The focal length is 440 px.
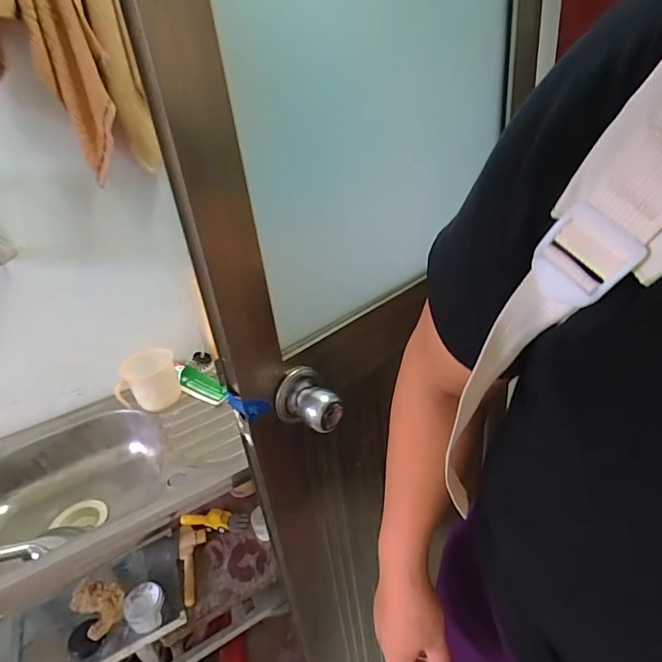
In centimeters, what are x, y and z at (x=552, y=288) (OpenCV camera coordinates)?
(9.7, -1.9, 19.4)

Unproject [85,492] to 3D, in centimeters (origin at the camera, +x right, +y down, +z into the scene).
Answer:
(-48.1, 31.7, 87.1)

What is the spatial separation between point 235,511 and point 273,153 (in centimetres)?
85.8

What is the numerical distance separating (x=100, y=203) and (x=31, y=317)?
0.26 m

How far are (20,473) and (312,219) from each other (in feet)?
2.49

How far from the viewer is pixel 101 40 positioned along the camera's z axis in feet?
2.23

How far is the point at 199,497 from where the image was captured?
0.68 m

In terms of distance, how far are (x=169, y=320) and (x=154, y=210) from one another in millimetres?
244

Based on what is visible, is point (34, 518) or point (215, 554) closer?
point (34, 518)

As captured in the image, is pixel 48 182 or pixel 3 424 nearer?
pixel 48 182

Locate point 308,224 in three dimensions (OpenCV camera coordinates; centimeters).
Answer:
(-2.9, -13.5, 56.4)

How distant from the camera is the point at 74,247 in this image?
82.3cm

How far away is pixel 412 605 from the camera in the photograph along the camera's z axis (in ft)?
1.37

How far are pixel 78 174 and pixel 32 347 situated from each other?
35.1cm

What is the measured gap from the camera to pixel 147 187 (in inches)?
30.92

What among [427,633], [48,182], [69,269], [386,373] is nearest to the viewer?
[427,633]

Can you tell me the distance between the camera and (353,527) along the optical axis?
0.80m

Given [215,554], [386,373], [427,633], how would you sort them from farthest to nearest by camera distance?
1. [215,554]
2. [386,373]
3. [427,633]

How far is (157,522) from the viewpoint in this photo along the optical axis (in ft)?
2.20

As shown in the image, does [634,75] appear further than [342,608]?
No

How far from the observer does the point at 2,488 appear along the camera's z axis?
0.82m

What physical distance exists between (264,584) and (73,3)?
1056 millimetres

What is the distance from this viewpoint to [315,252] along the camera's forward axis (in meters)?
0.62
